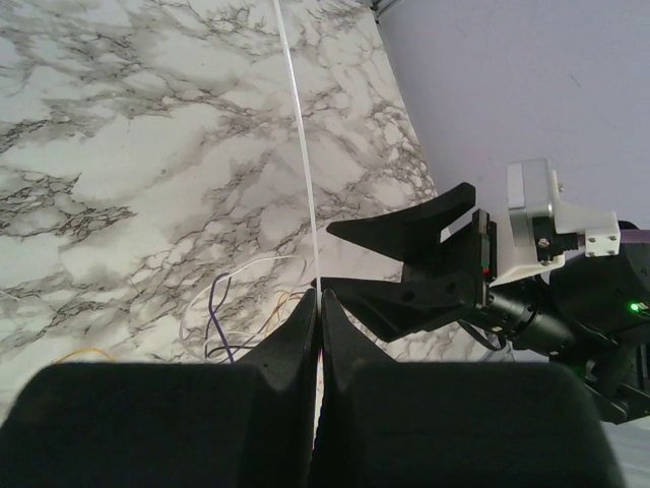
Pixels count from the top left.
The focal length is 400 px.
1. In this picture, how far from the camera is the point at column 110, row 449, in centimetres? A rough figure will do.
3 cm
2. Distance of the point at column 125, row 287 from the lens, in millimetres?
360 mm
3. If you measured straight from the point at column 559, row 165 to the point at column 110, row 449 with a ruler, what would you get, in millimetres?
798 mm
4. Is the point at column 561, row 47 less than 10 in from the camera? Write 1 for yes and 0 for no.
0
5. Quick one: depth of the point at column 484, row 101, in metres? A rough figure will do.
0.74 m
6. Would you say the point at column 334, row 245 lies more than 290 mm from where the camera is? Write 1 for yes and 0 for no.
1
